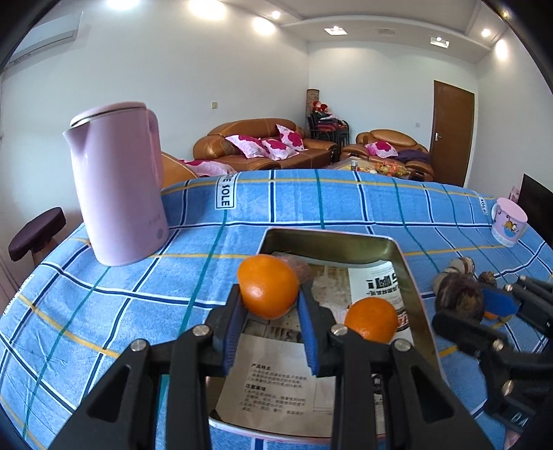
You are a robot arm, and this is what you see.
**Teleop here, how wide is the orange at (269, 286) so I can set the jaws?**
32 millimetres

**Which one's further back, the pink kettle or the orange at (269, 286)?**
the pink kettle

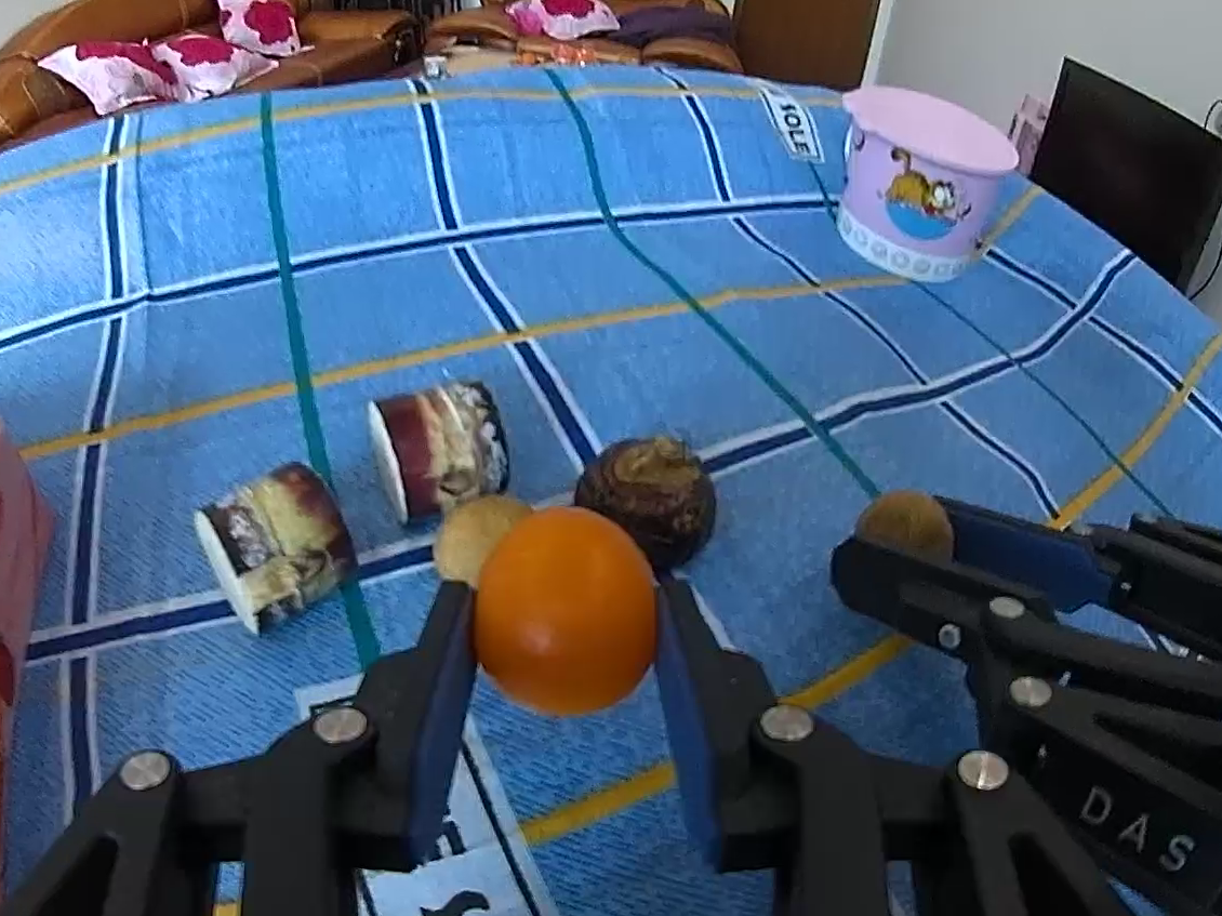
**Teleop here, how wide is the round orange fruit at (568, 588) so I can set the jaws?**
31 millimetres

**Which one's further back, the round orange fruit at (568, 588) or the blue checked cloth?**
the blue checked cloth

